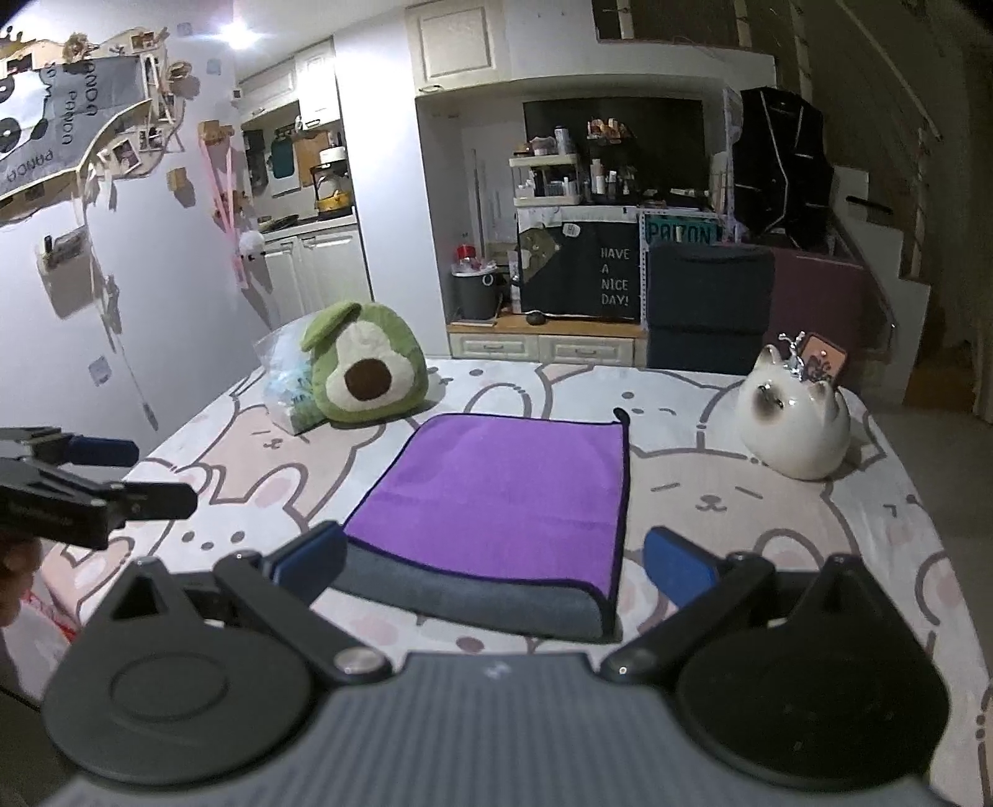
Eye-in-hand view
camera range to the white cat-shaped ceramic pot (metres): 0.45
depth reading for the avocado plush (metres): 0.65
the avocado plush width across (metres): 0.17
